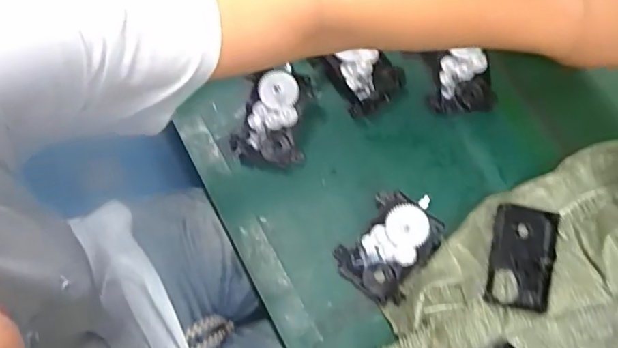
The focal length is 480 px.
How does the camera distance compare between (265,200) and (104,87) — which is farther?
(265,200)

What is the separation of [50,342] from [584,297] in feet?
1.569

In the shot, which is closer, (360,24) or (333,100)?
(360,24)

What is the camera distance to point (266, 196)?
53.4 cm

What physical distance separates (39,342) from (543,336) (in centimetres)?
44.1

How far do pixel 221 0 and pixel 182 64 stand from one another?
60mm

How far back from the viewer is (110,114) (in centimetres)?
33.4

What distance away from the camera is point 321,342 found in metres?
0.476

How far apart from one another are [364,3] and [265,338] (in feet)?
1.423

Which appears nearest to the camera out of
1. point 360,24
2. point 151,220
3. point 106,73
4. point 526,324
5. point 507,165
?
point 106,73

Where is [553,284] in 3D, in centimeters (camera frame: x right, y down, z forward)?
(24.6, 11.1, 48.2)

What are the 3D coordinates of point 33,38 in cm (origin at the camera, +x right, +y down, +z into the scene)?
(-15.6, -7.7, 27.1)

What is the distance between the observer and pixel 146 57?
0.997 feet

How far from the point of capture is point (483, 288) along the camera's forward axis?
0.470 meters

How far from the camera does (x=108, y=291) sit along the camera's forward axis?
1.803 ft

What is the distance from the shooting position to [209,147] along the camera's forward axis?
0.540 meters

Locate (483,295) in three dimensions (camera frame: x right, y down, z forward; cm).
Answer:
(17.3, 12.0, 47.4)

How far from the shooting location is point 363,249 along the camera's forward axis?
48.5 cm

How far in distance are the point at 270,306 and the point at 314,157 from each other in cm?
16.9

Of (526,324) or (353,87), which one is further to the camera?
(353,87)

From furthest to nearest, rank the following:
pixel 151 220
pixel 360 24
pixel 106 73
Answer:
pixel 151 220, pixel 360 24, pixel 106 73

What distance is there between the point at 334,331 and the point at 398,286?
0.259 feet

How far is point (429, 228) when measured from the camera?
1.522 feet
